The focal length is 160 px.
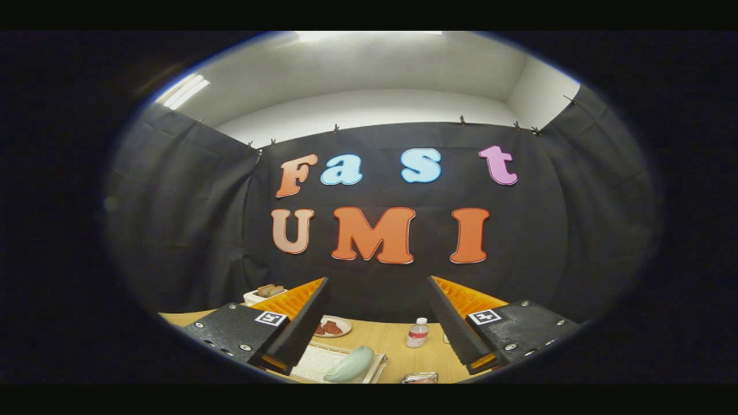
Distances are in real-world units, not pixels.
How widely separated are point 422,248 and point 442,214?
166mm

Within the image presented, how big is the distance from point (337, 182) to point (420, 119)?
0.59m

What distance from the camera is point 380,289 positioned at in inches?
25.27

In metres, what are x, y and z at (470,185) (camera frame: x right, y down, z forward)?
(0.474, -0.207, 0.584)

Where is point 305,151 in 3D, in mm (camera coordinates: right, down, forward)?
(-335, -470, 810)

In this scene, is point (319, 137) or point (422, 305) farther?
point (319, 137)

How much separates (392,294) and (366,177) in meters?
0.53

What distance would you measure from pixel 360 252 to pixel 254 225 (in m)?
0.63

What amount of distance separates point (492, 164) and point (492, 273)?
515mm

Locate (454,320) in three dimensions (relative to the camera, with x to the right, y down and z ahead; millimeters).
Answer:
(53, 51, 73)

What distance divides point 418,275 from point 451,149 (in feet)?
1.97

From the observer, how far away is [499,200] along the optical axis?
1.770 ft

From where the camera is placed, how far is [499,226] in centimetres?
53.5

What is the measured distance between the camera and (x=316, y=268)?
2.378 ft

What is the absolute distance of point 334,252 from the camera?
70.9cm

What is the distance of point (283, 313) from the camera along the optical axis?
0.08 metres

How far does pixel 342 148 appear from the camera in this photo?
2.467ft

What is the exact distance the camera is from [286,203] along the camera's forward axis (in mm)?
804

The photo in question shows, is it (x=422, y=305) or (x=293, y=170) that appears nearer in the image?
(x=422, y=305)

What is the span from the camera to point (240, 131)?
1.03m
